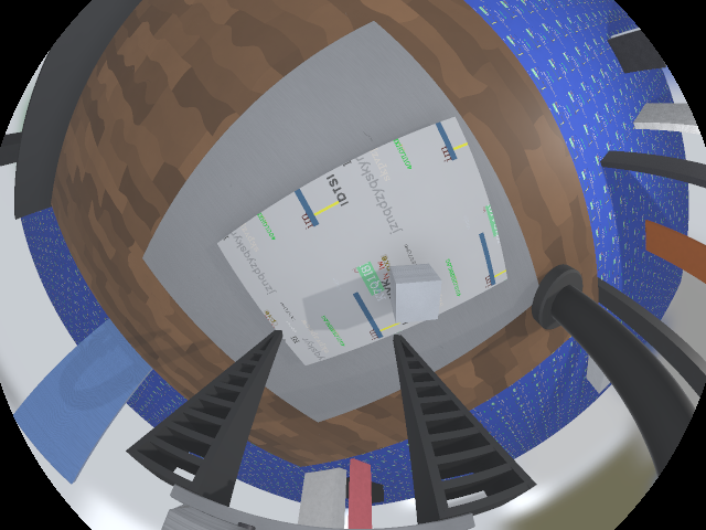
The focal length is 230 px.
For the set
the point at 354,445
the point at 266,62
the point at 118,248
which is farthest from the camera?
the point at 354,445

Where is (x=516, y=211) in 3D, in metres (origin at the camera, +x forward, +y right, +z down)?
(0.195, 0.170, -0.056)

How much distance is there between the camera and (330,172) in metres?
0.18

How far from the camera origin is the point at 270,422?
1.089 ft

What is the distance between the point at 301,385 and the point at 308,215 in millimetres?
230

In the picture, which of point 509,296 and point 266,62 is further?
point 509,296

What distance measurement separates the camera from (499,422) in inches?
60.39

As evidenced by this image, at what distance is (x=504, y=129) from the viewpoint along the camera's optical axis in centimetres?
16.5

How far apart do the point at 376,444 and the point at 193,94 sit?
60.0 centimetres

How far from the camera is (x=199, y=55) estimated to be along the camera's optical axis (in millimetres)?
136

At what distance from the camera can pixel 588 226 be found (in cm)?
19.3

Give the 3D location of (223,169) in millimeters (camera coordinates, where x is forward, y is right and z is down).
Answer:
(186, -125, -92)

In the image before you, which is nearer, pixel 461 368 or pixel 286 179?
pixel 286 179

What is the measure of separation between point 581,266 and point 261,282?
41.5cm

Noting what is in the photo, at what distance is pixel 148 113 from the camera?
15.5cm

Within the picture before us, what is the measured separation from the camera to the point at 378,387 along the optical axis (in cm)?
28.1

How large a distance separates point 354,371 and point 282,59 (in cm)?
35.3
